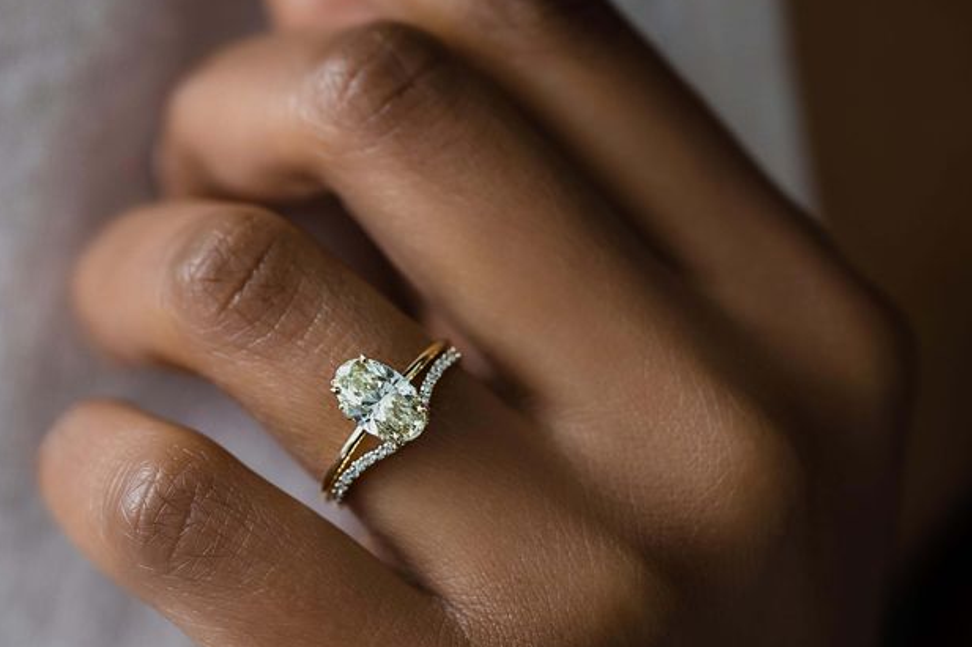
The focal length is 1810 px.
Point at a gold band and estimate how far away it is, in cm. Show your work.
Location: (374, 444)
Edge pixels: (325, 496), (449, 343)
Size in pixels = sqrt((449 - 325)**2 + (496 - 343)**2) = 197 px
Actual size ~ 1.9 cm
Distance = focal length * actual size / size in pixels = 1810 * 1.9 / 197 = 17.5 cm
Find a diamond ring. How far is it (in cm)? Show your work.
Location: (382, 410)
Edge pixels: (323, 491), (434, 342)
Size in pixels = sqrt((434 - 323)**2 + (491 - 342)**2) = 186 px
Actual size ~ 1.7 cm
Distance = focal length * actual size / size in pixels = 1810 * 1.7 / 186 = 16.5 cm
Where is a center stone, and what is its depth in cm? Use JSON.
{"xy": [380, 400], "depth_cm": 16.8}
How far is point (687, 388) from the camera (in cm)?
18.1
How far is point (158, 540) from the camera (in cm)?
16.4
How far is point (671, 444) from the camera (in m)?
0.18
